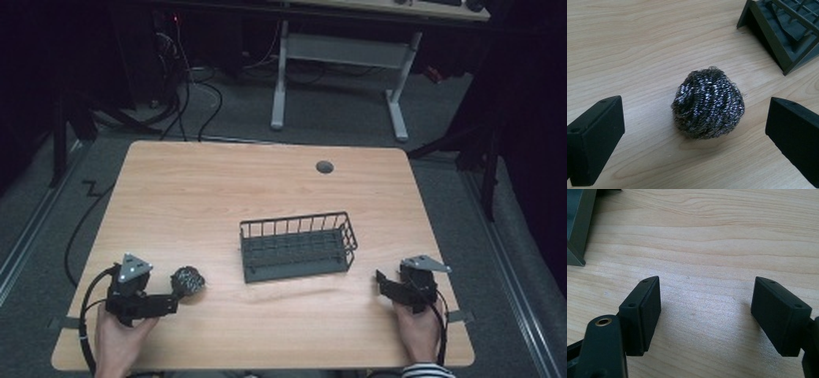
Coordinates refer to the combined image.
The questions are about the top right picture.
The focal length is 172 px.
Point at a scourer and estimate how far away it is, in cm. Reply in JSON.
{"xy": [707, 103], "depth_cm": 12.3}
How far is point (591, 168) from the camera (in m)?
0.07
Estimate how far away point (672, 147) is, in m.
0.16
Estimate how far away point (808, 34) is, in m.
0.18
